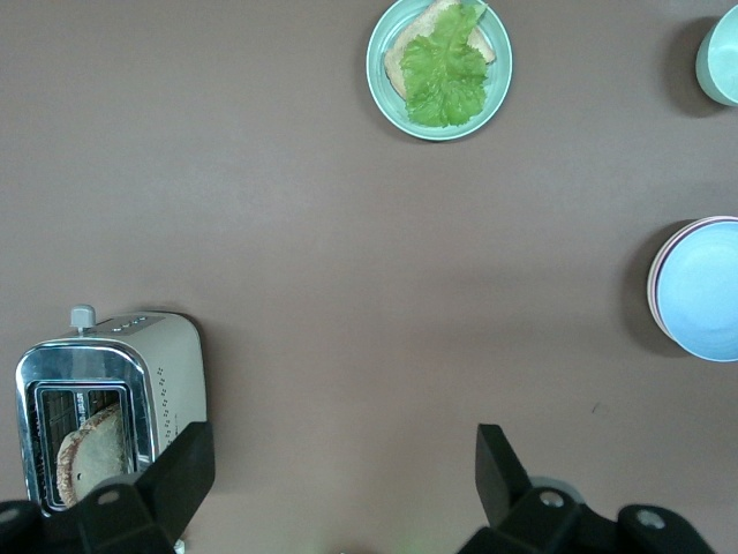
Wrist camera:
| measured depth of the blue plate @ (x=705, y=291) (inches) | 25.4 |
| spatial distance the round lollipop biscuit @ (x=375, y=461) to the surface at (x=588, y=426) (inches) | No round lollipop biscuit in view. |
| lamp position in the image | Can't see any lamp. |
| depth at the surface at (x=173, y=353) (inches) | 22.4 |
